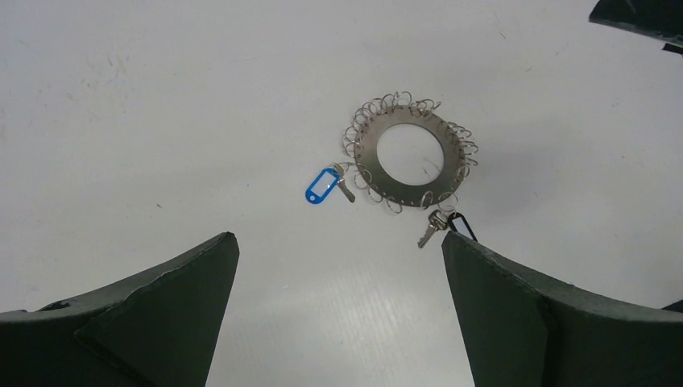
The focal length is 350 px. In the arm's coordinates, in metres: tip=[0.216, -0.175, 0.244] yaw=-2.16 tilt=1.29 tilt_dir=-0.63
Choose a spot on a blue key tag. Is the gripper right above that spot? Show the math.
Blue key tag: at (325, 181)
Going straight down, the gripper lands at: (316, 302)
Gap right in the picture ~ 0.006 m
Gap up in the picture ~ 0.135 m
Picture right, in the arm's axes = (cos(yaw), sin(yaw)) = (cos(-2.16), sin(-2.16)) = (-0.556, -0.831)
Picture up, in the arm's axes = (-sin(yaw), cos(yaw)) = (0.831, -0.556)
Move = gap right * picture right + gap up * picture up = 0.006 * (-0.556, -0.831) + 0.135 * (0.831, -0.556) = (0.109, -0.080) m
New position = tip + move = (0.216, -0.175) + (0.109, -0.080) = (0.325, -0.255) m
Length of the move = sqrt(0.109**2 + (-0.080)**2) = 0.135 m
Lined up (within 0.02 m)? 0.135 >= 0.02, so no
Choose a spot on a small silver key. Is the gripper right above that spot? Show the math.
Small silver key: at (437, 223)
Going straight down, the gripper lands at: (316, 302)
Gap right in the picture ~ 0.137 m
Gap up in the picture ~ 0.089 m
Picture right, in the arm's axes = (cos(yaw), sin(yaw)) = (cos(-2.16), sin(-2.16)) = (-0.556, -0.831)
Picture up, in the arm's axes = (-sin(yaw), cos(yaw)) = (0.831, -0.556)
Move = gap right * picture right + gap up * picture up = 0.137 * (-0.556, -0.831) + 0.089 * (0.831, -0.556) = (-0.002, -0.163) m
New position = tip + move = (0.216, -0.175) + (-0.002, -0.163) = (0.214, -0.338) m
Length of the move = sqrt((-0.002)**2 + (-0.163)**2) = 0.163 m
Lined up (within 0.02 m)? 0.163 >= 0.02, so no
